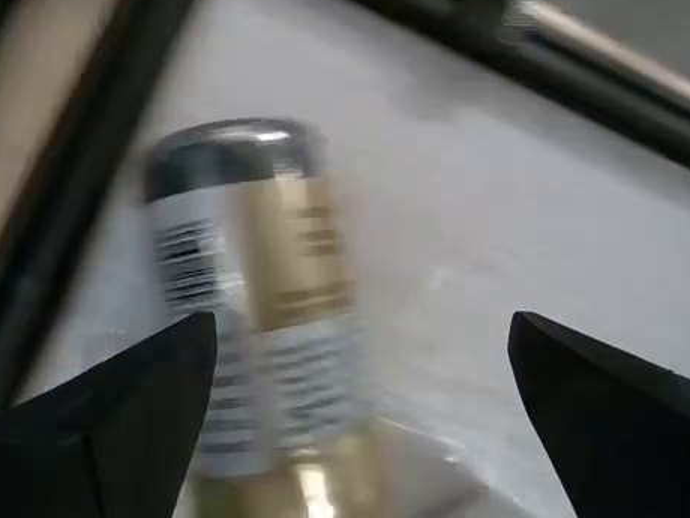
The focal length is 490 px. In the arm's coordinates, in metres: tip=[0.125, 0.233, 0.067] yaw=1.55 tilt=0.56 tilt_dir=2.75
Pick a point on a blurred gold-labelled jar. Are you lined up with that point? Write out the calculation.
Blurred gold-labelled jar: at (270, 292)
Spot straight below the gripper: (347, 336)
Error right in the picture ≈ -0.020 m
Error up in the picture ≈ 0.012 m
Picture right, in the arm's axes = (cos(yaw), sin(yaw)) = (cos(1.55), sin(1.55)) = (0.021, 1.000)
Picture up, in the arm's axes = (-sin(yaw), cos(yaw)) = (-1.000, 0.021)
Move = error right × picture right + error up × picture up = -0.020 × (0.021, 1.000) + 0.012 × (-1.000, 0.021) = (-0.012, -0.020) m
Goal = tip + move = (0.125, 0.233) + (-0.012, -0.020) = (0.113, 0.213) m
Distance to move = √((-0.012)² + (-0.020)²) = 0.023 m
Lined up (within 0.02 m)? 0.023 ≥ 0.02, so no
